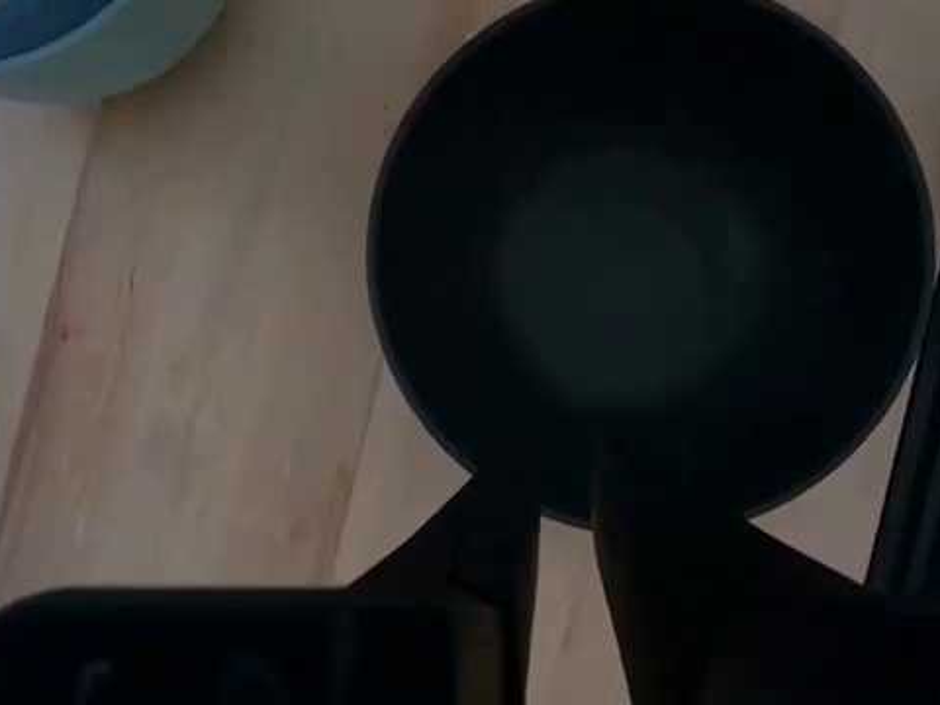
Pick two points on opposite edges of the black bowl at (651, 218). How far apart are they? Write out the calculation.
Real size ≈ 15.7 cm
Edge pixels: (369, 262), (931, 262)
Apparent size = 931 − 369 = 562 px
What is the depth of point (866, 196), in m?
0.19
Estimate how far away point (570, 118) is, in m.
0.22
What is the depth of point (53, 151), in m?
0.26
